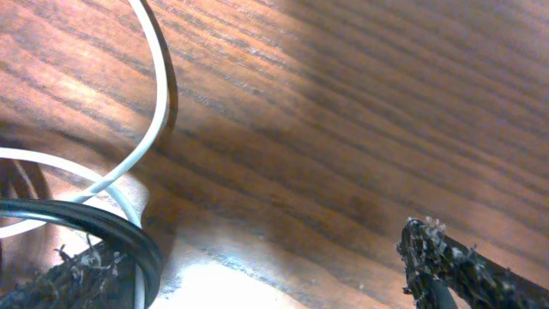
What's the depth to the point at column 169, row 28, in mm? 94 millimeters
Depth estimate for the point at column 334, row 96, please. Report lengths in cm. 10.0 centimeters
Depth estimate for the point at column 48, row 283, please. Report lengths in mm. 61 millimeters
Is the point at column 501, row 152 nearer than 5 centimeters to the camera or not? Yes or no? No
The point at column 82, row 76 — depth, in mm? 93 millimeters
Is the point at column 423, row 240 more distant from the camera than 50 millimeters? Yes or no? Yes
